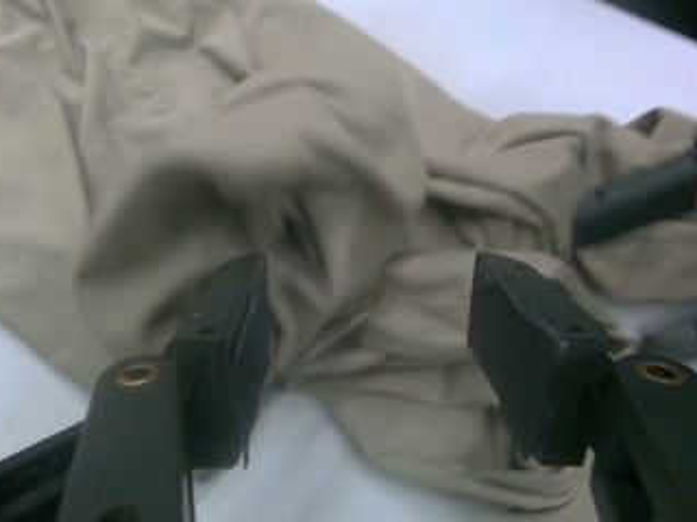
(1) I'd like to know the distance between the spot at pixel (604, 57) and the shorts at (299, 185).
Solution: About 0.379 m
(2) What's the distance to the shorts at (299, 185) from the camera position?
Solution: About 0.107 m
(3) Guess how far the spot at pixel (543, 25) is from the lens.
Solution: About 0.399 m
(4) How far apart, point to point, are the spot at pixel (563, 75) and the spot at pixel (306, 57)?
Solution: About 0.192 m
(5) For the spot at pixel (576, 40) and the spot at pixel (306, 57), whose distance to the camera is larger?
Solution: The spot at pixel (576, 40)
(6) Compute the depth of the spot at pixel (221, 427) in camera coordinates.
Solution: About 0.068 m
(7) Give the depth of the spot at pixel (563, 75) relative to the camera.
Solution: About 0.354 m
